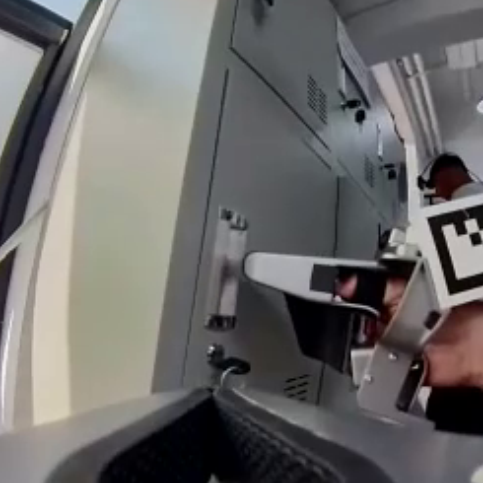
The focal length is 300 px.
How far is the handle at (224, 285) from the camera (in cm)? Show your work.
Real size: about 11.0 cm
Edges: (219, 331), (234, 211)
Apparent size = sqrt((234 - 219)^2 + (331 - 211)^2) = 121 px
Distance = focal length * real size / apparent size = 300 * 11.0 / 121 = 27.3 cm
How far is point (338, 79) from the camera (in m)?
0.524
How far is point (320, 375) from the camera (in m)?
0.411
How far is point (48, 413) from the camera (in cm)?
33.2
